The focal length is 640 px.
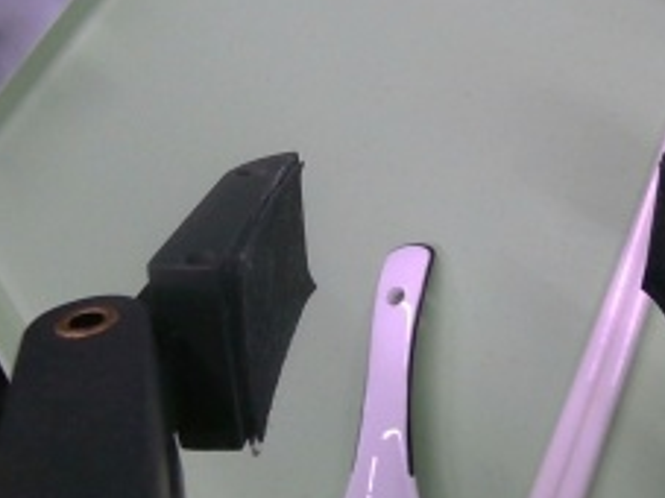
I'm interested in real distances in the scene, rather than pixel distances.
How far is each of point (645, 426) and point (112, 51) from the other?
0.306m

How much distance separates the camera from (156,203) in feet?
0.930

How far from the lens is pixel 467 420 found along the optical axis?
17.7 centimetres

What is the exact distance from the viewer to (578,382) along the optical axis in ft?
0.528

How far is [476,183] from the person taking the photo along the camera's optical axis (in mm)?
199

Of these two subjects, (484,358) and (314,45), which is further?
(314,45)

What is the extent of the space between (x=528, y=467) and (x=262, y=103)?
0.576 ft

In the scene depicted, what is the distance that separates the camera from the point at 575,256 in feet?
0.567

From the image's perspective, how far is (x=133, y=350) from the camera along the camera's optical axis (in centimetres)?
7.2

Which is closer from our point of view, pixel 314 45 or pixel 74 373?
pixel 74 373

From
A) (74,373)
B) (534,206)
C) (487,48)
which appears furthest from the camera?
(487,48)

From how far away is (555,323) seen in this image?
0.170 m

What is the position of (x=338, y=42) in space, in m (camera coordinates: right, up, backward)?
(0.003, 0.083, -0.255)

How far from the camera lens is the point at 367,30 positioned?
248 millimetres

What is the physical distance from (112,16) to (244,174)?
11.53 inches

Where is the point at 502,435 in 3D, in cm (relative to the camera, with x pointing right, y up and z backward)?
(4.6, -5.1, -17.0)

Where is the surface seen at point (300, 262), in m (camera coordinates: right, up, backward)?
(-0.005, -0.002, -0.110)

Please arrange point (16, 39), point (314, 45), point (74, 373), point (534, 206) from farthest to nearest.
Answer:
point (16, 39)
point (314, 45)
point (534, 206)
point (74, 373)

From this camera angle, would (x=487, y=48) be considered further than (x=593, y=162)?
Yes

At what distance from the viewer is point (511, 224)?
187 millimetres

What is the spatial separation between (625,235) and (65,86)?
0.298m

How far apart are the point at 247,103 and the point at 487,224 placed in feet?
0.415
